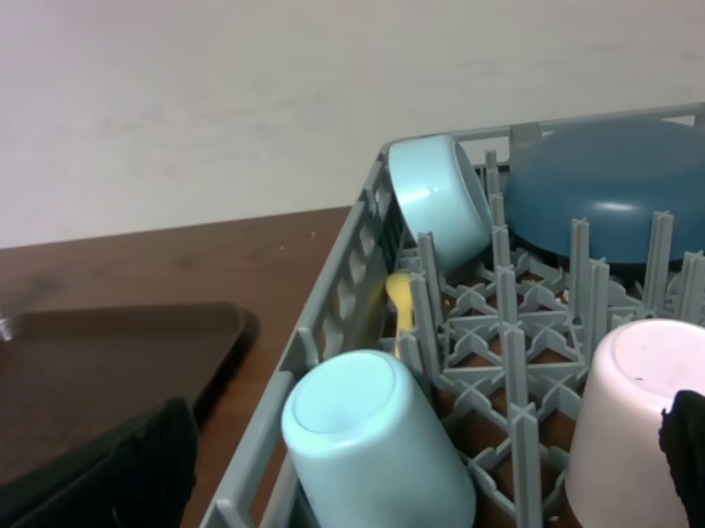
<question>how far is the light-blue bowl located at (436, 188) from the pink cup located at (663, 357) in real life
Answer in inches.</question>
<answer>8 in</answer>
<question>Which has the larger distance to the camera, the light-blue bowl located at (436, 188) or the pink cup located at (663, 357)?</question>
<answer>The light-blue bowl</answer>
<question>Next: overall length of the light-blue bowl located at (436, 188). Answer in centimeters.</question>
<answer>11 cm</answer>
